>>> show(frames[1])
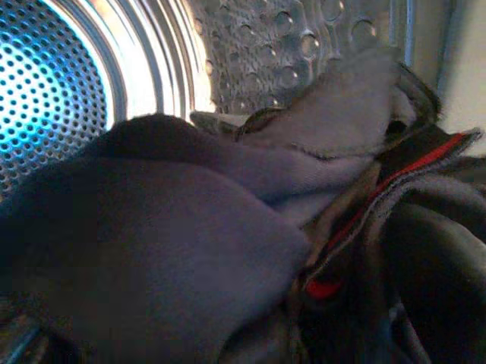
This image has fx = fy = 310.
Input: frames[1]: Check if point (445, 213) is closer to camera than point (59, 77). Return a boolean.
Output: True
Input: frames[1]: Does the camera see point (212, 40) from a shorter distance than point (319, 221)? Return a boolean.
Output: False
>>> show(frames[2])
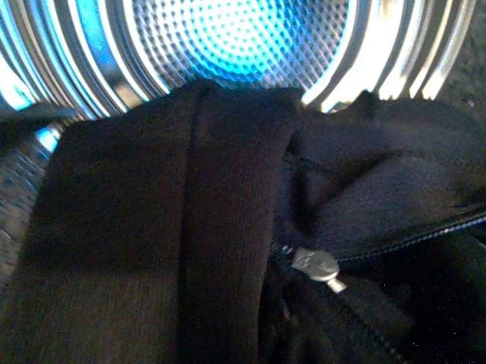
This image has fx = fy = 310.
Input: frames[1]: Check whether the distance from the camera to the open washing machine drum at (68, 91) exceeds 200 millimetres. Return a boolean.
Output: True
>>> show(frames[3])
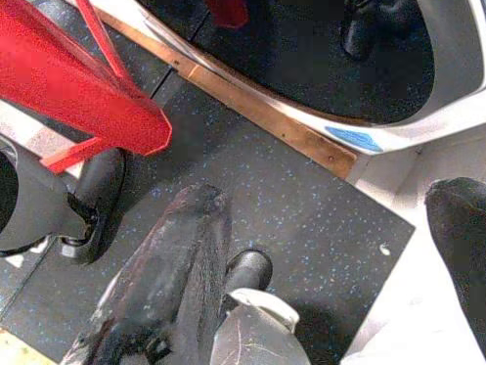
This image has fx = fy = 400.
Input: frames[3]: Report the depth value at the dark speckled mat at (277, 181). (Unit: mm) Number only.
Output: 656
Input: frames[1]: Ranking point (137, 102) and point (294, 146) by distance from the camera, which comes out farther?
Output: point (137, 102)
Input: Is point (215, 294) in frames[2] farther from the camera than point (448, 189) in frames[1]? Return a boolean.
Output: False
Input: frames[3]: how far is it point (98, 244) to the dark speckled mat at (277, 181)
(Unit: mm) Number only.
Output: 302
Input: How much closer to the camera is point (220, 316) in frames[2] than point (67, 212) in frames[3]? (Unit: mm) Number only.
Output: 461
